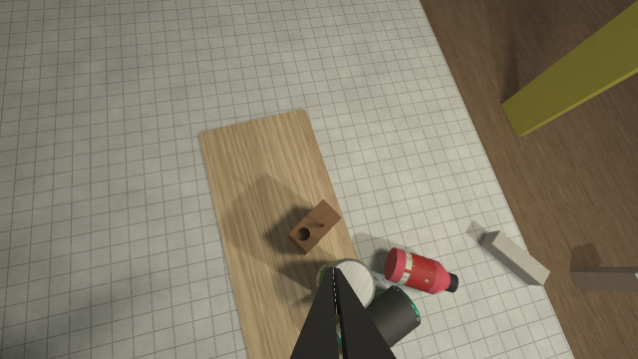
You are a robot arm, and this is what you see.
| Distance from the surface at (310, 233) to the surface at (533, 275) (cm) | 39.6 centimetres |
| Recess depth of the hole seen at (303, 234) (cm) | 2.2 centimetres |
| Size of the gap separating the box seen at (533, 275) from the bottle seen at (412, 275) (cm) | 9.1 centimetres |
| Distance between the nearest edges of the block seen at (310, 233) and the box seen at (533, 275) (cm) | 27.6 centimetres |
